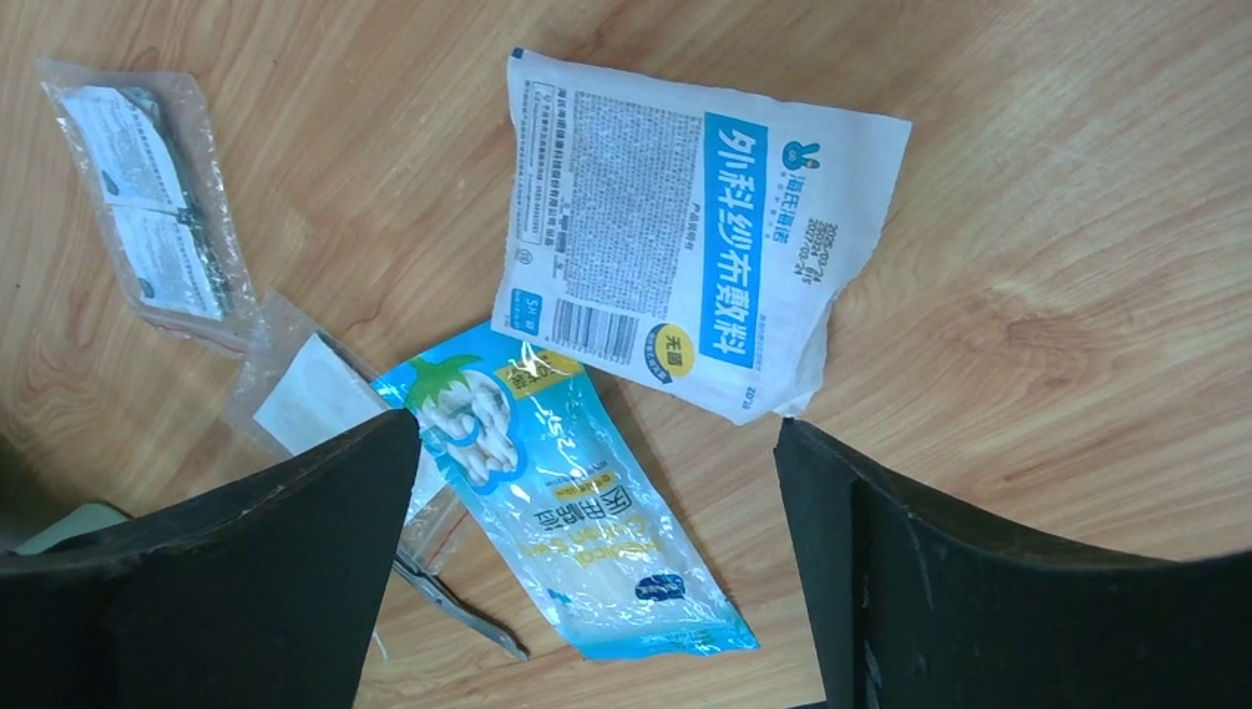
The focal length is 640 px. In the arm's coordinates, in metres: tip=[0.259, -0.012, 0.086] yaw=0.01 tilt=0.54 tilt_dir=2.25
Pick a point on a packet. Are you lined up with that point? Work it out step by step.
Packet: at (545, 476)
Going straight down, the gripper lands at: (666, 330)
Offset right in the image ≈ -0.048 m
Offset up in the image ≈ -0.070 m
Image right, in the arm's axes = (cos(yaw), sin(yaw)) = (cos(0.01), sin(0.01)) = (1.000, 0.010)
Image up, in the arm's axes = (-sin(yaw), cos(yaw)) = (-0.010, 1.000)
Move = offset right × image right + offset up × image up = -0.048 × (1.000, 0.010) + (-0.070) × (-0.010, 1.000) = (-0.047, -0.070) m
Target = tip + move = (0.259, -0.012) + (-0.047, -0.070) = (0.212, -0.082) m
Distance to move = √((-0.047)² + (-0.070)²) = 0.084 m
Lined up (within 0.02 m)? 0.084 ≥ 0.02, so no
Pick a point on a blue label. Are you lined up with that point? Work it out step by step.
Blue label: at (737, 139)
Going straight down, the gripper lands at: (666, 330)
Offset right in the image ≈ 0.020 m
Offset up in the image ≈ 0.059 m
Image right, in the arm's axes = (cos(yaw), sin(yaw)) = (cos(0.01), sin(0.01)) = (1.000, 0.010)
Image up, in the arm's axes = (-sin(yaw), cos(yaw)) = (-0.010, 1.000)
Move = offset right × image right + offset up × image up = 0.020 × (1.000, 0.010) + 0.059 × (-0.010, 1.000) = (0.019, 0.059) m
Target = tip + move = (0.259, -0.012) + (0.019, 0.059) = (0.278, 0.047) m
Distance to move = √(0.019² + 0.059²) = 0.062 m
Lined up (within 0.02 m)? 0.062 ≥ 0.02, so no
